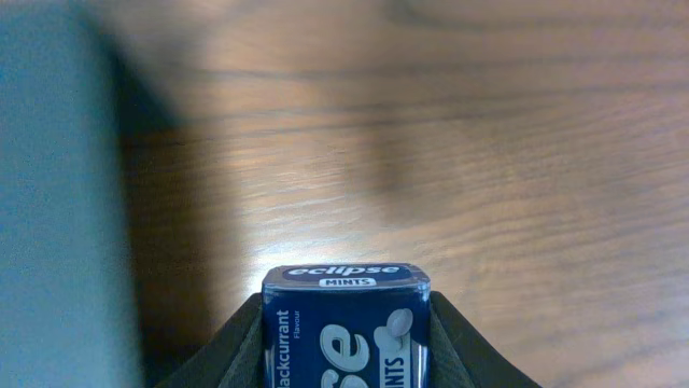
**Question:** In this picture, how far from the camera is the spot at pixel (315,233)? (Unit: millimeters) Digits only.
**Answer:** 207

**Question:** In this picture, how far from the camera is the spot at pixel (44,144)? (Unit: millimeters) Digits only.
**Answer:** 132

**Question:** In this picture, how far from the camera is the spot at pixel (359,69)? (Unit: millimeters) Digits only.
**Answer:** 199

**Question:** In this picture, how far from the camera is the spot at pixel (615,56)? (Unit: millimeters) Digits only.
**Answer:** 191

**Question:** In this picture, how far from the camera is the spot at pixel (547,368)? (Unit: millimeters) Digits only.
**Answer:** 205

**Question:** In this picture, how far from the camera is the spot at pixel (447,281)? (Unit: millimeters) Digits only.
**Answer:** 205

